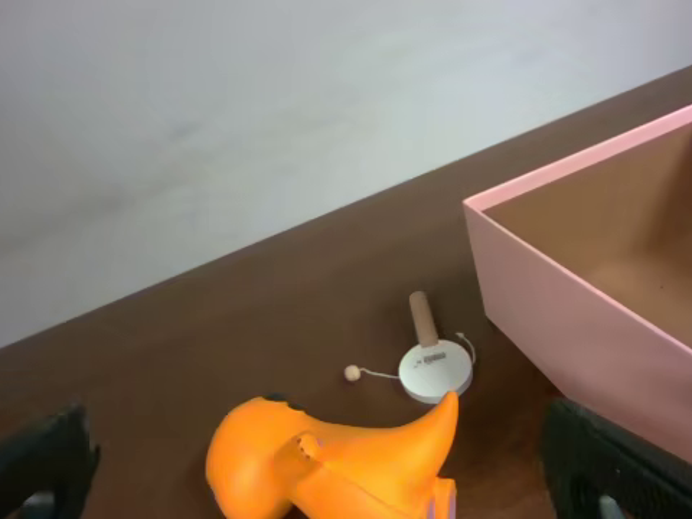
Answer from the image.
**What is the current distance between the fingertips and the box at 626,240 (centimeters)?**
Around 35.2 centimeters to the box at 626,240.

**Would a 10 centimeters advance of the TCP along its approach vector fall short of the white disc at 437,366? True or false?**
True

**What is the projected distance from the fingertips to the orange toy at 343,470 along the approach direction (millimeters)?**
I'd say 81 millimeters.

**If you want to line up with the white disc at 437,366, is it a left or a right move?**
Right, I think.

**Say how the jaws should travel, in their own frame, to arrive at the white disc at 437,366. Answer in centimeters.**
Move the gripper 8.0 centimeters to the right, 13.6 centimeters down and 18.7 centimeters forward.

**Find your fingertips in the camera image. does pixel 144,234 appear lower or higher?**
In the camera image, pixel 144,234 appears higher than the fingertips.

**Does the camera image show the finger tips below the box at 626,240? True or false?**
True.

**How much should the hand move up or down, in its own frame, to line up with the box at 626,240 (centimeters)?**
For the arm to point straight at the box at 626,240, its up/down shift in gripper coordinates is 7.0 centimeters down.

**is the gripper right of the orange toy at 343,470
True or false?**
False

